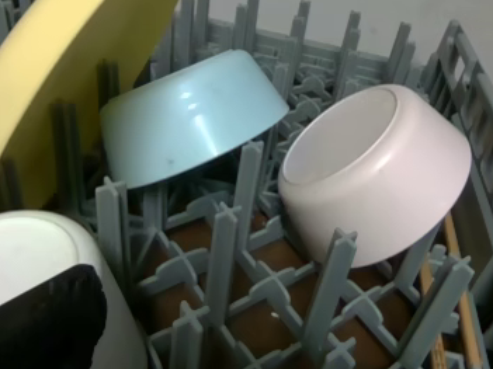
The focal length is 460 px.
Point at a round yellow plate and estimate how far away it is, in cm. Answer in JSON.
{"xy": [96, 18], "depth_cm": 16.2}
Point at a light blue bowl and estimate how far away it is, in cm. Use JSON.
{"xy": [195, 112], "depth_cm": 23.9}
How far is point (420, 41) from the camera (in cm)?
58.9
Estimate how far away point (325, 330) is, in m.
0.233
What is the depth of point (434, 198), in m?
0.231
